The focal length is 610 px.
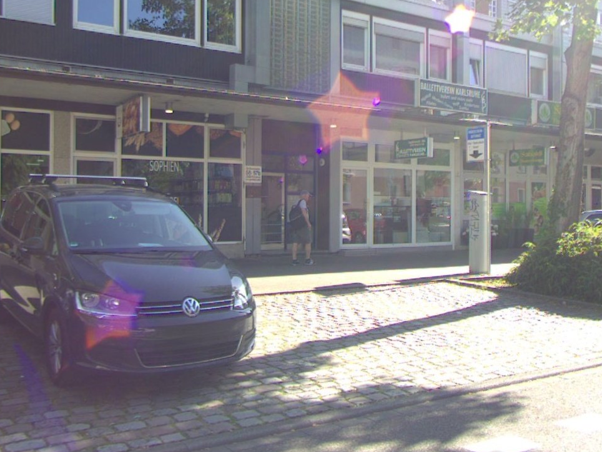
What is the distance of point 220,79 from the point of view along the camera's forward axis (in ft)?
47.9

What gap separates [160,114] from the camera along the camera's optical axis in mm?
13785

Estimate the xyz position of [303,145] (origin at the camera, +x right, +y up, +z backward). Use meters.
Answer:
(0.05, 2.11, -16.87)

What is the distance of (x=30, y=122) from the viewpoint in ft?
39.9

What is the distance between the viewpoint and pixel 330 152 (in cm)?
1657

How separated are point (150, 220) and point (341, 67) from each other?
10715mm

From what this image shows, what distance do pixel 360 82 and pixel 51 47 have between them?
27.6 ft

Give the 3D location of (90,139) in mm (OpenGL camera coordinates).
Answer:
(-4538, 1785, -12901)

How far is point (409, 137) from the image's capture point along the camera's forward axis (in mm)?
16749

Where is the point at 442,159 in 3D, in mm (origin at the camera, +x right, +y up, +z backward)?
(4299, 1977, -19163)

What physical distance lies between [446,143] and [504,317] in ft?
37.4

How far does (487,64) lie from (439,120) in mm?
4521

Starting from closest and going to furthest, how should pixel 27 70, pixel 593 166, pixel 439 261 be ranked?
pixel 27 70 < pixel 439 261 < pixel 593 166

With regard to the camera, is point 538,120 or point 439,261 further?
point 538,120

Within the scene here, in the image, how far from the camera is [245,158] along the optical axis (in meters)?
15.1

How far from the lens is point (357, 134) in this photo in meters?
17.2

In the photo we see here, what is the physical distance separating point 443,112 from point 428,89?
68 centimetres

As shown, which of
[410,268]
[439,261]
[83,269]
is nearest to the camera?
[83,269]

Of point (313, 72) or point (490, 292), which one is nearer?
point (490, 292)

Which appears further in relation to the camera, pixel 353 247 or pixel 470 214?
pixel 353 247

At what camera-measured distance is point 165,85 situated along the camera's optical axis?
38.1 ft

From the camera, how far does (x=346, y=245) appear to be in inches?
658

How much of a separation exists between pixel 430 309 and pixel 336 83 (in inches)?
357
